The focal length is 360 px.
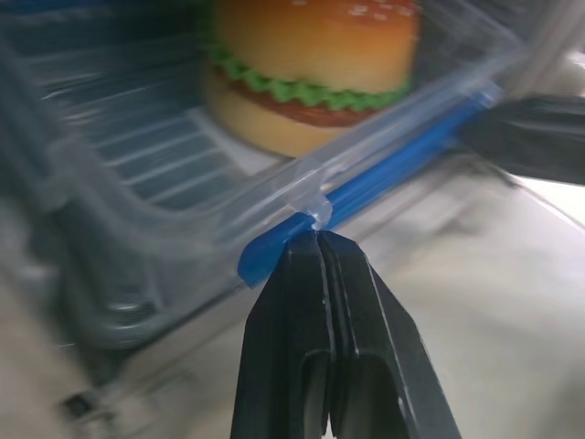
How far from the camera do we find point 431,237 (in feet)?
0.70

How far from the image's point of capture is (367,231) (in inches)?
7.97

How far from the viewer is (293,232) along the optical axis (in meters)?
0.10

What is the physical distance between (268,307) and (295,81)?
4.93 inches

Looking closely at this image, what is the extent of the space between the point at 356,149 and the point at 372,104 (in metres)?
0.06

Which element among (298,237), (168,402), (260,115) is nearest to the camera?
(298,237)

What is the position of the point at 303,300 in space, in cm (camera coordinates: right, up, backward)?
(0.2, -1.5, -6.7)

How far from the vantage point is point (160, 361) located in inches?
5.19

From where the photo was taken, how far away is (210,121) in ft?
0.70

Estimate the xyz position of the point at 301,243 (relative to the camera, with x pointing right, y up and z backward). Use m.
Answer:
(0.002, -0.005, -0.086)

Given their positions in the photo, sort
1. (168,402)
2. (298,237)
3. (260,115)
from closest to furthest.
1. (298,237)
2. (168,402)
3. (260,115)

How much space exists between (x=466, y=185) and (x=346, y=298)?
208 millimetres

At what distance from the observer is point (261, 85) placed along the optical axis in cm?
17.2

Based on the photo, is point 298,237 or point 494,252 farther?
point 494,252

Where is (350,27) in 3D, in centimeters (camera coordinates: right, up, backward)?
(2.5, 8.4, -15.5)

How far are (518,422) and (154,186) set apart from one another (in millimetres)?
202

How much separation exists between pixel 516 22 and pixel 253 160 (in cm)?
16.2

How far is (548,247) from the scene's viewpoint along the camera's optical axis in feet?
0.74

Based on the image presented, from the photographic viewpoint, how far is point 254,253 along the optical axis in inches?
3.94

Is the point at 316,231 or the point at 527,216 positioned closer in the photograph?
the point at 316,231

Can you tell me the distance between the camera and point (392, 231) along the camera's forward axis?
0.677ft

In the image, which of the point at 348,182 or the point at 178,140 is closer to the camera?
the point at 348,182

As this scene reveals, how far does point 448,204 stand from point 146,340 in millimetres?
188
